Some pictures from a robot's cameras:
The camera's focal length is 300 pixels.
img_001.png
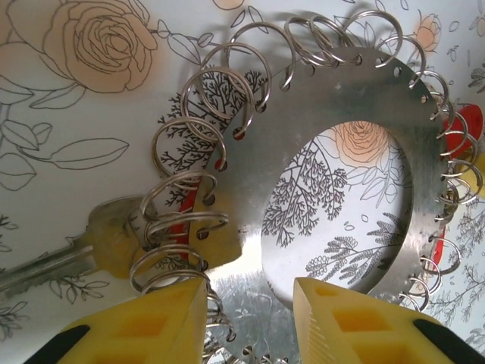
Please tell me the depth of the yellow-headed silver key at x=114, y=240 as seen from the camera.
approximately 0.091 meters

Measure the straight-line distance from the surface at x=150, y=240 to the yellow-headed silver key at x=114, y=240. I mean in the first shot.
approximately 0.011 meters

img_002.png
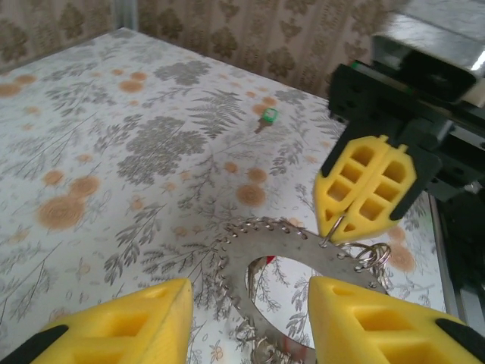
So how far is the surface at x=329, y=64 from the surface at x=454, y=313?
approximately 0.507 meters

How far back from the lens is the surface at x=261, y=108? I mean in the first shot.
approximately 0.104 meters

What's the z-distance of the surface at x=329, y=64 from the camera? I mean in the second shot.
approximately 0.633 meters

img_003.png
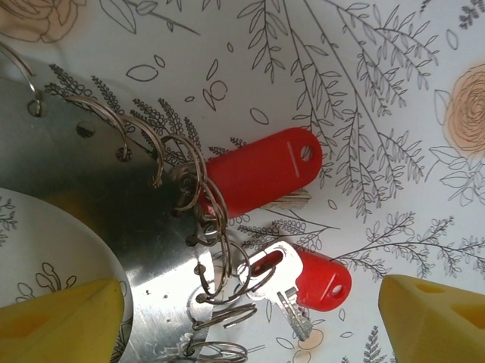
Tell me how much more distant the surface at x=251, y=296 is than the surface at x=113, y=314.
approximately 0.028 meters

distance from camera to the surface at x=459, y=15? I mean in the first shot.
approximately 0.150 meters

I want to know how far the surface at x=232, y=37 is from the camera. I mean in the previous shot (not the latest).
approximately 0.674 meters

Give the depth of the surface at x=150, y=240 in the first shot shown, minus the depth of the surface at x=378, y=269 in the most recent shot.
-0.040 meters

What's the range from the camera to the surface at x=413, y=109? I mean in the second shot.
approximately 0.158 meters

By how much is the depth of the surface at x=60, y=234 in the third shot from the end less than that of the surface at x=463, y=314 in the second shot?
0.244 meters

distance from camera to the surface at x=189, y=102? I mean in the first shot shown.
approximately 0.095 meters

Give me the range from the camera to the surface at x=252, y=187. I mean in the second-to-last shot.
approximately 0.404 meters

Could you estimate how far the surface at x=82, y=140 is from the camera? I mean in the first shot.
approximately 0.083 meters

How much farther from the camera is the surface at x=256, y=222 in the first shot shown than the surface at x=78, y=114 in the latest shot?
0.029 meters

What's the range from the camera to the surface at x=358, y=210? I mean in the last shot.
approximately 0.125 meters

